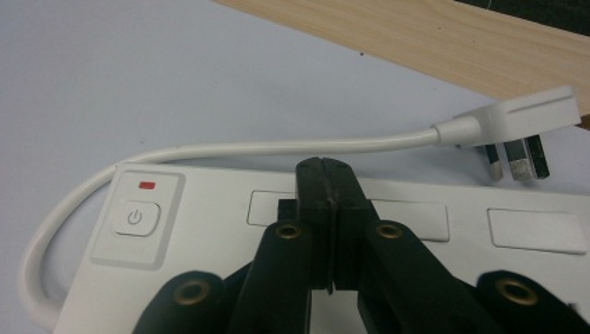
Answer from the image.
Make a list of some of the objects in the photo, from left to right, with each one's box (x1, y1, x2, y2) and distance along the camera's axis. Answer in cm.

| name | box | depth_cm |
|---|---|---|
| white power strip | [18, 86, 579, 331] | 11.6 |
| white power strip | [54, 164, 590, 334] | 11.7 |

